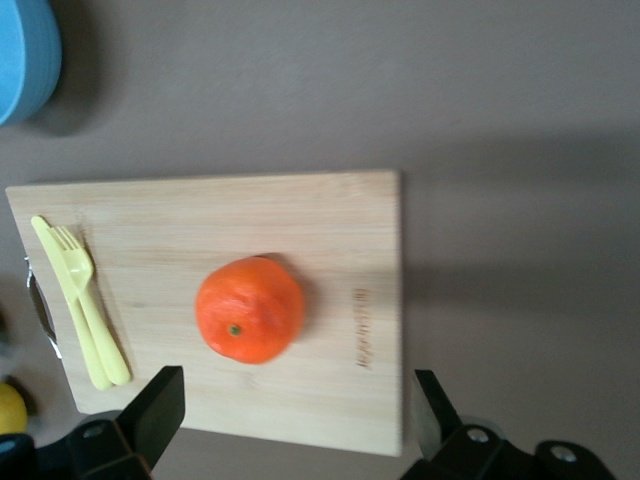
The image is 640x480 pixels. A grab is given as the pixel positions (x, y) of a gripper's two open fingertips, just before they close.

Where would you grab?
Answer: [[203, 267], [300, 345]]

